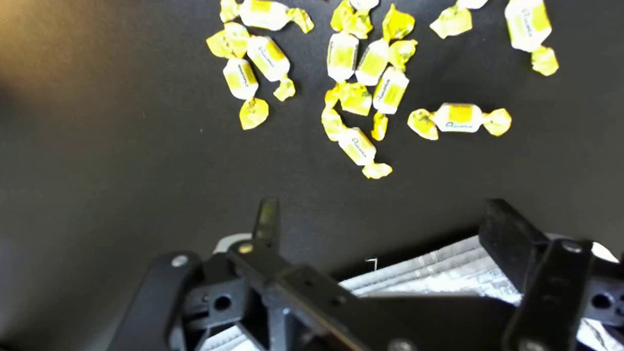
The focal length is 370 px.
**Okay, the surface at column 172, row 302 versus the surface at column 51, row 225: which one's closer to the camera? Format: JSON**
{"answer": "surface at column 172, row 302"}

**Which object lies further away from the lens, the surface at column 162, row 57 or the surface at column 529, row 148? Format: JSON**
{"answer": "surface at column 162, row 57"}

**What's the z-distance of the surface at column 347, row 52 from the camera? (Unit: millimeters) Format: JSON**
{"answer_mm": 211}

**Would you say the surface at column 620, row 117 lies more than 90 mm from where the camera is? Format: JSON**
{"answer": true}

**Let me know the depth of the surface at column 528, row 192. (Unit: millimeters) Format: JSON**
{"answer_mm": 226}

**How far is it from the surface at column 620, row 117 over to the surface at column 51, row 225? (Unit: millimeters) Format: JSON**
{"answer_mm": 433}

